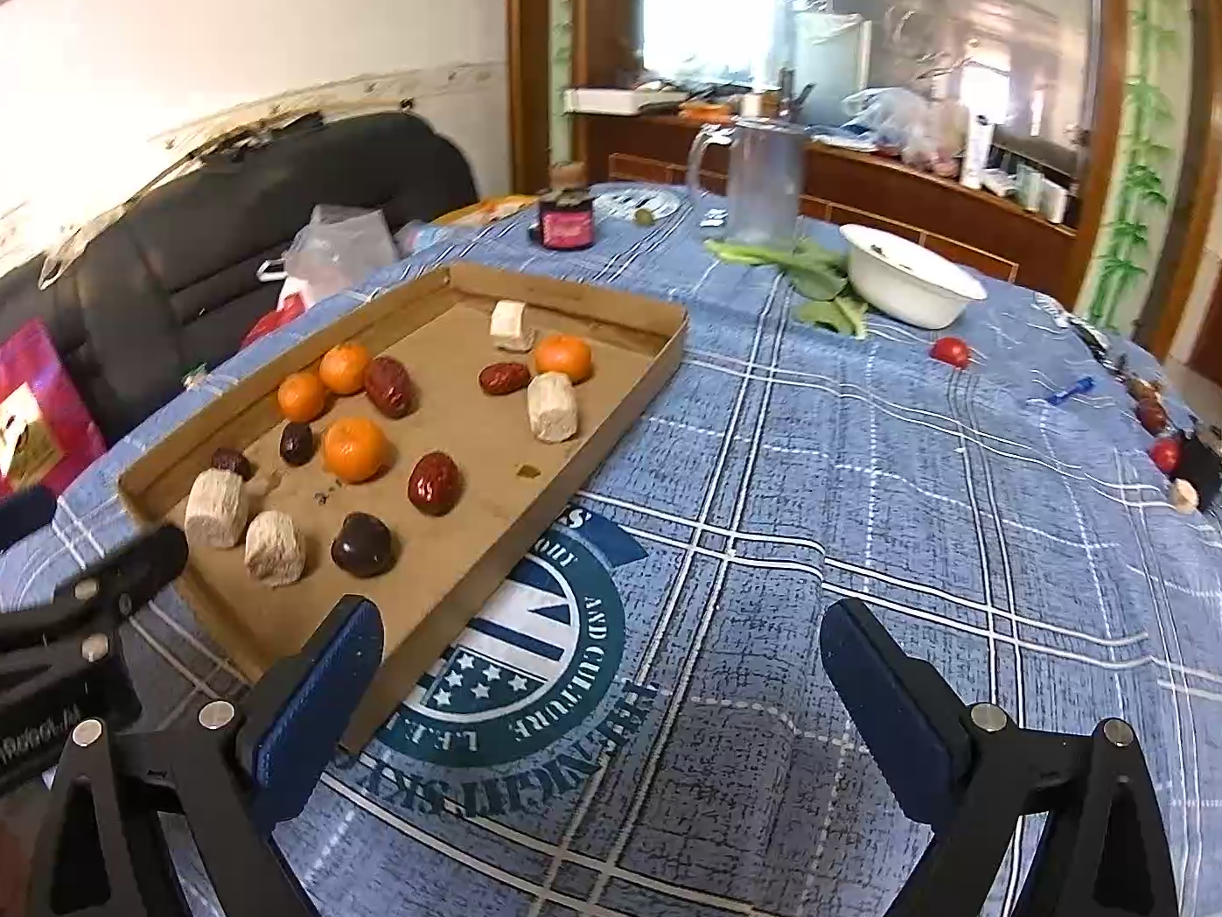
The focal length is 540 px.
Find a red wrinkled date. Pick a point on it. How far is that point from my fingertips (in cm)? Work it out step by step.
Where the fingertips would meet: at (604, 592), depth ≈ 12.9 cm
Red wrinkled date: at (436, 482), depth ≈ 23.4 cm
Forward = object depth - fingertip depth = 23.4 - 12.9 = 10.5 cm
Right of the fingertips ≈ -7.5 cm
Down from the fingertips ≈ -1.9 cm
Distance = √(forward² + right² + down²) = √(10.5² + (-7.5)² + (-1.9)²) = 13.0 cm
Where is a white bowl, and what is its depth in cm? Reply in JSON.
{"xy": [897, 276], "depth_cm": 38.2}
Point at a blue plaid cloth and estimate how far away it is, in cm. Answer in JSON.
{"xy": [631, 774], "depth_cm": 15.3}
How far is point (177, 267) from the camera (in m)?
0.789
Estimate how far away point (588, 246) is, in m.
0.532
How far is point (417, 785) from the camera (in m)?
0.147
